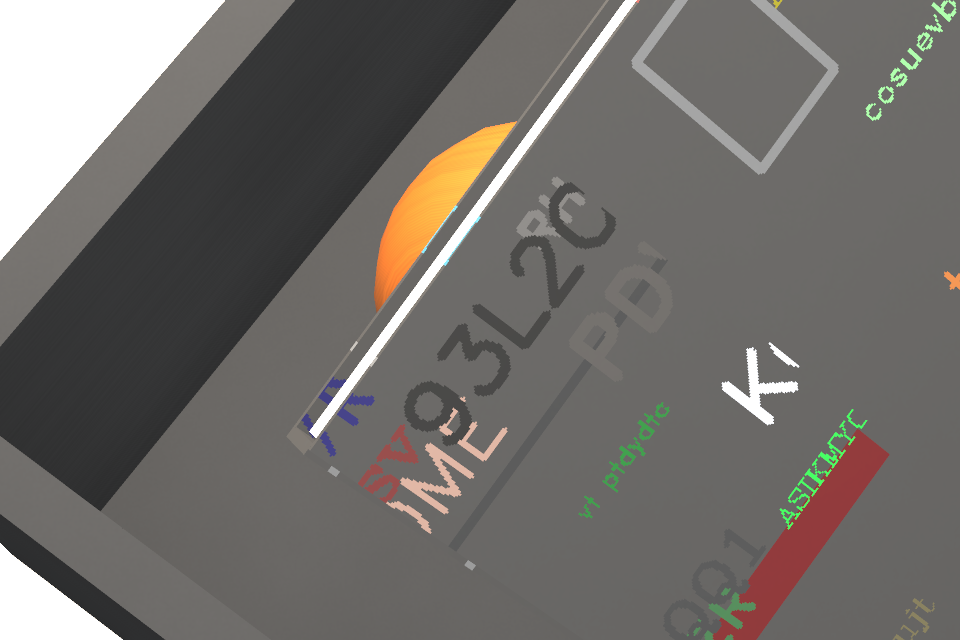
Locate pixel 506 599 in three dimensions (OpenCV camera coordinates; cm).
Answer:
(0.6, 6.5, 48.4)

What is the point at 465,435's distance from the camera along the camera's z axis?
0.292 meters

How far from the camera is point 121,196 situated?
390 mm

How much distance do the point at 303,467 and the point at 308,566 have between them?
0.079 ft

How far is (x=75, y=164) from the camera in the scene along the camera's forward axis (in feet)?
1.714

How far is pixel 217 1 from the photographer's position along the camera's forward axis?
0.537m

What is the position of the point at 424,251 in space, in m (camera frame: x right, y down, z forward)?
(-0.008, -0.010, 0.295)

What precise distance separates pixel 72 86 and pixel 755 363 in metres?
0.275

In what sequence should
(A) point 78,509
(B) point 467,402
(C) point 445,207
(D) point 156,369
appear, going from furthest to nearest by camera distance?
(D) point 156,369 > (C) point 445,207 > (A) point 78,509 > (B) point 467,402

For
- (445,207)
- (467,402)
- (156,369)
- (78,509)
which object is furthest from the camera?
(156,369)

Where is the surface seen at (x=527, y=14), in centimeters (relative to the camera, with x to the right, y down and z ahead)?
(1.2, -7.8, 53.2)

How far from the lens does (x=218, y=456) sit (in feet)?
1.624

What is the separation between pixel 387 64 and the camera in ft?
1.559

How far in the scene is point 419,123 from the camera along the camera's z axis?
52.2 centimetres

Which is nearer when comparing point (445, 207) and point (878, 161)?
point (878, 161)

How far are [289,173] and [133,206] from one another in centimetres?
7.1

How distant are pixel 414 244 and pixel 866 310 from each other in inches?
4.88

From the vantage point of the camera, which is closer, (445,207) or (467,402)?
(467,402)

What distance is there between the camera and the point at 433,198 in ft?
1.348

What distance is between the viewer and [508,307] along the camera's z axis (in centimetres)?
29.0

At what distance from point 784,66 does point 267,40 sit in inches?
5.41

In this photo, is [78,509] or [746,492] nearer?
[746,492]

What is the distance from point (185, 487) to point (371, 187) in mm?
88
